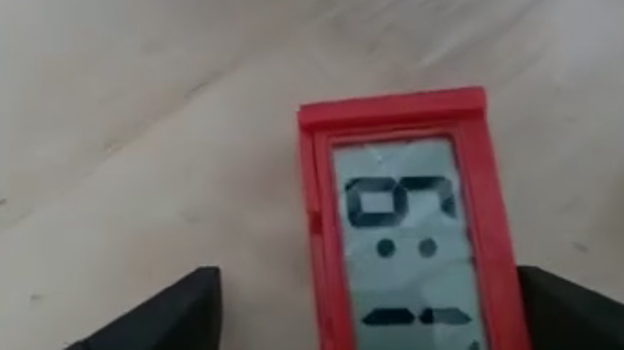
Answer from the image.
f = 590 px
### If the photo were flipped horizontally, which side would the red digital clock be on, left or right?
left

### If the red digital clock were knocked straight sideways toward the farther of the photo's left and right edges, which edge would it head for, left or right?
left

